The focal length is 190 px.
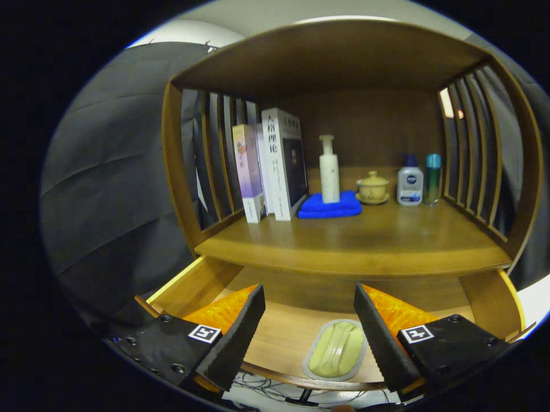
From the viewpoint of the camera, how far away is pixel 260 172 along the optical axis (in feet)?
1.347

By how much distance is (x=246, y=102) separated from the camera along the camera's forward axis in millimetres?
464

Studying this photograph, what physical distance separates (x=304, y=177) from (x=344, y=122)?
20.9 centimetres

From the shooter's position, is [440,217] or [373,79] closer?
[440,217]

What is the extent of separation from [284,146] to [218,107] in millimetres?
203

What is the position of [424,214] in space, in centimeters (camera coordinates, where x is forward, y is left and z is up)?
(29.8, -30.4, -1.8)

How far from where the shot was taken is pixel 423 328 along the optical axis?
4.6 centimetres

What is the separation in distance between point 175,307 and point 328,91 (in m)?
0.670

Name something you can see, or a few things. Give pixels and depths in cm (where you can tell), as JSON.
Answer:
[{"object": "white pump bottle", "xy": [329, 171], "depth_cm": 40.7}, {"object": "lid", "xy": [373, 180], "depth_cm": 38.9}, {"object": "drawer", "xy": [287, 343], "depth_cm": 20.0}, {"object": "blue cap", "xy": [409, 161], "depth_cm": 33.2}, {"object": "folded blue cloth", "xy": [330, 207], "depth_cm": 37.6}, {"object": "slatted side wall", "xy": [213, 160]}]

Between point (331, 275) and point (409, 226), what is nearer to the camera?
point (331, 275)

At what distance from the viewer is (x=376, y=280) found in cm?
18.1

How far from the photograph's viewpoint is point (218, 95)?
0.363m

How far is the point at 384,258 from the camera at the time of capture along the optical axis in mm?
204

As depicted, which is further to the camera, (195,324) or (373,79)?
(373,79)

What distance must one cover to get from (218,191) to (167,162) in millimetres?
146

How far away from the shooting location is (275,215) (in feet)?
1.340

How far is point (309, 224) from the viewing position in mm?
363

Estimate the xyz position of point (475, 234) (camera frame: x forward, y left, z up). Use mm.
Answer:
(174, -330, -52)
